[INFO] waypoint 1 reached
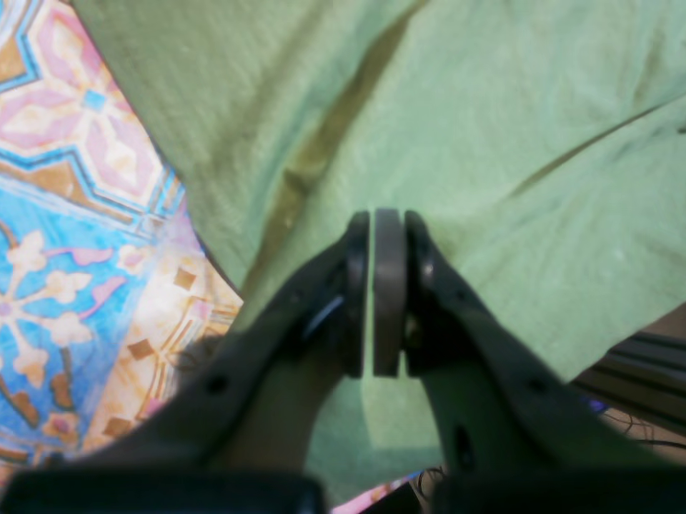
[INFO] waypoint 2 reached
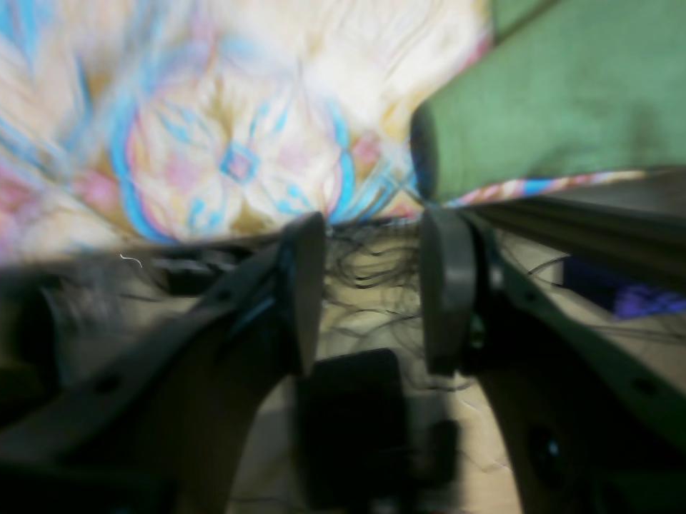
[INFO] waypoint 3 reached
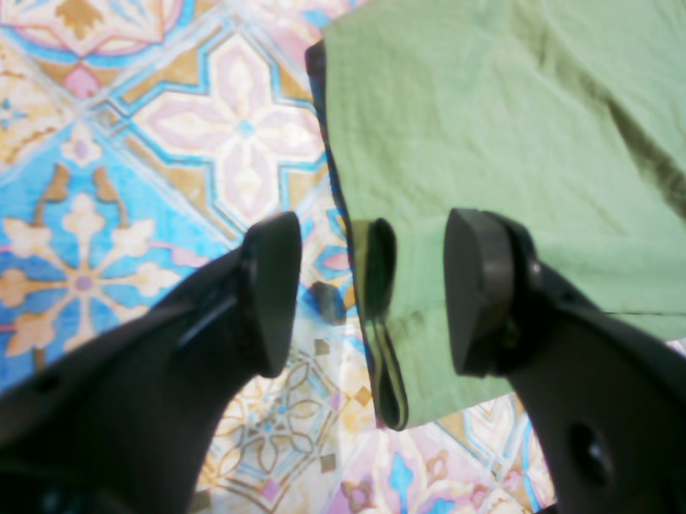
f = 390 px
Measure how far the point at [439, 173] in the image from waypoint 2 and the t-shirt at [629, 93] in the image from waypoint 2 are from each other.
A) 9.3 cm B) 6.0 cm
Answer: A
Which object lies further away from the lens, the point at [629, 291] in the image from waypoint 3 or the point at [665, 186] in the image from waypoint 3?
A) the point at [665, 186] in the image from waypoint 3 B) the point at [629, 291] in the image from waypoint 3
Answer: A
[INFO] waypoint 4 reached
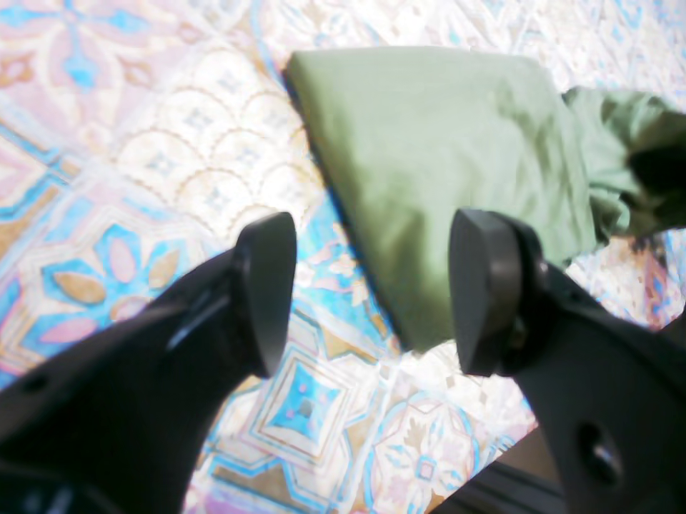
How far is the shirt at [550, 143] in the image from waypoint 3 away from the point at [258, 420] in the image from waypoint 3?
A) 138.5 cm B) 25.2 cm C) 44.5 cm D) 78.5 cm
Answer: B
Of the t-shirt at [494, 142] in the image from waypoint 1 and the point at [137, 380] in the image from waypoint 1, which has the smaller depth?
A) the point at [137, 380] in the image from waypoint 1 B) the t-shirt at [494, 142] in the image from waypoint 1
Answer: A
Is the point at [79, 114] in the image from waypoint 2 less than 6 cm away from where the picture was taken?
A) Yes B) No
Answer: B
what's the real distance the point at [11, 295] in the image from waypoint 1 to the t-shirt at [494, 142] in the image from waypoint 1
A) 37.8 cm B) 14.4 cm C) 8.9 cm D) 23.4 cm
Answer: D
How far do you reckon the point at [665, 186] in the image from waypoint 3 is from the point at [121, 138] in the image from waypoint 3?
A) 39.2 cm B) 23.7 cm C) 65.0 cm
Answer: A
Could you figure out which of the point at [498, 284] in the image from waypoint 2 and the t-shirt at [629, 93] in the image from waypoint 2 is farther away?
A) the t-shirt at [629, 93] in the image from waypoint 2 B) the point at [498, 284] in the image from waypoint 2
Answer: A
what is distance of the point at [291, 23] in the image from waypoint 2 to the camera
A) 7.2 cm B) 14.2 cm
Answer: B
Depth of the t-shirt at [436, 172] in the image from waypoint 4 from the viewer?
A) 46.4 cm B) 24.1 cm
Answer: B
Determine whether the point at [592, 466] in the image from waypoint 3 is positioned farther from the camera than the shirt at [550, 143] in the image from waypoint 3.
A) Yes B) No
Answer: B
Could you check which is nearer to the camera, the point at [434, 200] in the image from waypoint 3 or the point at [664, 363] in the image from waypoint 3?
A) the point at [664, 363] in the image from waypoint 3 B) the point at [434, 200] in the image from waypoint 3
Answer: A
